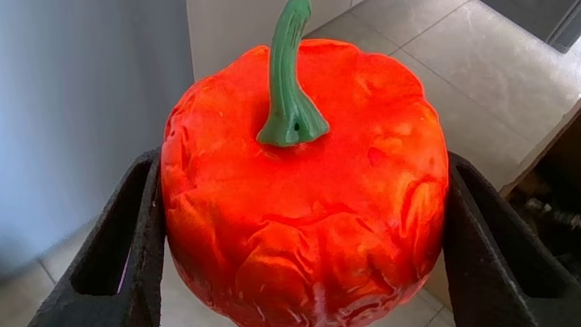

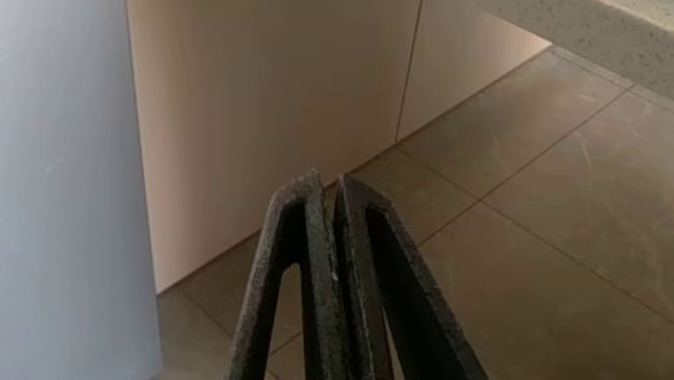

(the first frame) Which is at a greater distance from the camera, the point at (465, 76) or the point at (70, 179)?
The point at (465, 76).
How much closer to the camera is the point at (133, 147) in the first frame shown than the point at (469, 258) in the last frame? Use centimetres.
54.8 centimeters.
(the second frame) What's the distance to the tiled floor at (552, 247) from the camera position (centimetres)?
Around 151.6 centimeters.
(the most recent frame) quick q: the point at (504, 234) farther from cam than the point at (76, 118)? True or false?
True.
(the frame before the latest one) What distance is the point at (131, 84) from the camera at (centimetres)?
Around 81.1 centimeters.
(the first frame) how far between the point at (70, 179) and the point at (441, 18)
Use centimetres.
Around 125.9 centimeters.
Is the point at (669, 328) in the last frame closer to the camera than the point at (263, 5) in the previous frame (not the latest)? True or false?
False.
